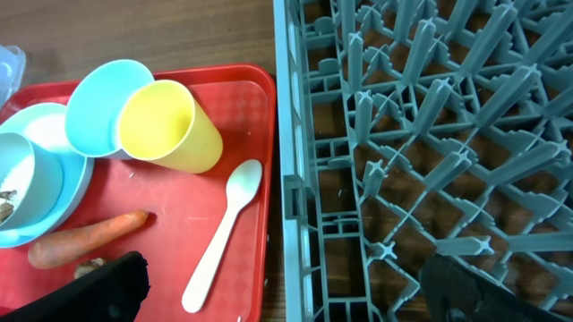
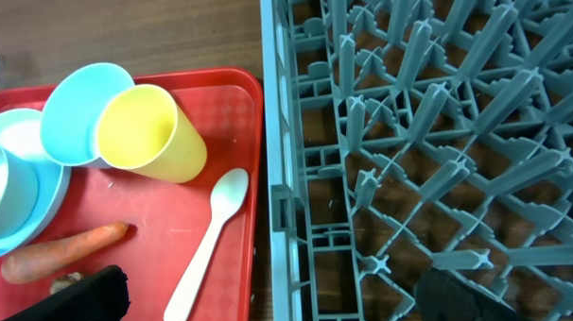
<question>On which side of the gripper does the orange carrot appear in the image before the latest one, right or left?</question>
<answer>left</answer>
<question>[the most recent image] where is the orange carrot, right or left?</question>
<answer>left</answer>
